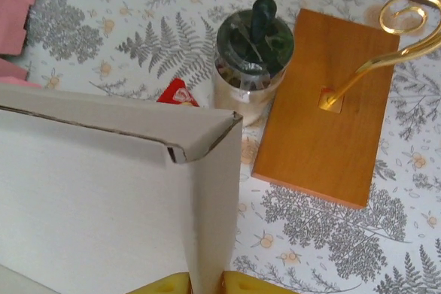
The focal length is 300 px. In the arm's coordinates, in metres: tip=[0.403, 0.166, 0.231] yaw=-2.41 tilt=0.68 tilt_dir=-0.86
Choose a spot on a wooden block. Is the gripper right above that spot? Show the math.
Wooden block: at (328, 137)
Going straight down, the gripper lands at: (206, 286)
Error right in the picture ≈ 0.139 m
Error up in the picture ≈ 0.123 m
Picture right, in the arm's axes = (cos(yaw), sin(yaw)) = (cos(-2.41), sin(-2.41)) = (-0.744, -0.668)
Picture up, in the arm's axes = (-sin(yaw), cos(yaw)) = (0.668, -0.744)
Move = error right * picture right + error up * picture up = 0.139 * (-0.744, -0.668) + 0.123 * (0.668, -0.744) = (-0.021, -0.184) m
Target = tip + move = (0.403, 0.166) + (-0.021, -0.184) = (0.382, -0.018) m
Distance to move = sqrt((-0.021)^2 + (-0.184)^2) = 0.185 m
Lined up (within 0.02 m)? 0.185 >= 0.02, so no
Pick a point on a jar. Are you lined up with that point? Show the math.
Jar: at (253, 51)
Going straight down, the gripper lands at: (206, 286)
Error right in the picture ≈ 0.042 m
Error up in the picture ≈ 0.158 m
Picture right, in the arm's axes = (cos(yaw), sin(yaw)) = (cos(-2.41), sin(-2.41)) = (-0.744, -0.668)
Picture up, in the arm's axes = (-sin(yaw), cos(yaw)) = (0.668, -0.744)
Move = error right * picture right + error up * picture up = 0.042 * (-0.744, -0.668) + 0.158 * (0.668, -0.744) = (0.074, -0.146) m
Target = tip + move = (0.403, 0.166) + (0.074, -0.146) = (0.477, 0.020) m
Distance to move = sqrt(0.074^2 + (-0.146)^2) = 0.164 m
Lined up (within 0.02 m)? 0.164 >= 0.02, so no
